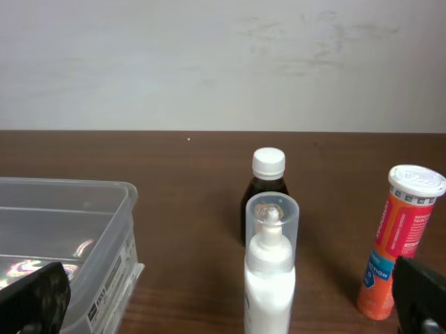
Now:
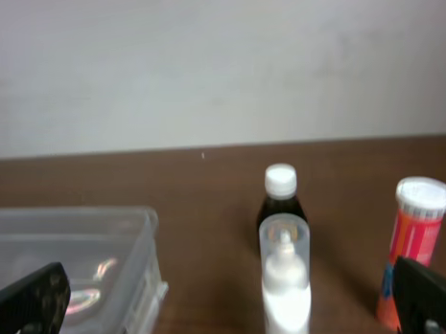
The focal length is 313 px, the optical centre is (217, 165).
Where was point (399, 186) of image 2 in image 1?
[391, 172]
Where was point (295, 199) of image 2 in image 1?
[283, 182]
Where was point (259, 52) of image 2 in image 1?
[254, 36]
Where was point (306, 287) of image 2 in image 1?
[291, 270]
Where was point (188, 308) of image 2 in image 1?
[164, 290]
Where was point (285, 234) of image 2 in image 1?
[273, 213]
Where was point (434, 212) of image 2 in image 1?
[426, 200]
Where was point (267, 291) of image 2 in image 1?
[249, 272]
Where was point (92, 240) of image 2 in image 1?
[66, 215]
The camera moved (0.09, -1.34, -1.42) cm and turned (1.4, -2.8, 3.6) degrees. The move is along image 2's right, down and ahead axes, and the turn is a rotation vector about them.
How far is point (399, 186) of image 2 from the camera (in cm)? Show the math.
Same point in image 1: (391, 172)
Lens distortion: small
With the camera's turn undone = (391, 172) rotated by (-1.4, 2.8, -3.6) degrees = (412, 168)
Disparity in y = 168 − 186 = -18 px
Pixels from centre = 168 − 165 = 3 px
Depth = (focal length × move down − pixels from centre × move ahead) / disparity = (313 × (-1.34) − 3 × (-1.42)) / (-18) = (-419.42 − (-4.26)) / (-18) = -415.16 / (-18) = 23.1 cm
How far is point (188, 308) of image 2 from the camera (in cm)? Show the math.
Same point in image 1: (164, 290)
Lens distortion: small
With the camera's turn undone = (164, 290) rotated by (-1.4, 2.8, -3.6) degrees = (187, 301)
Disparity in y = 301 − 308 = -7 px, too small to triangulate
Depth by eye ≈ 31.0 cm
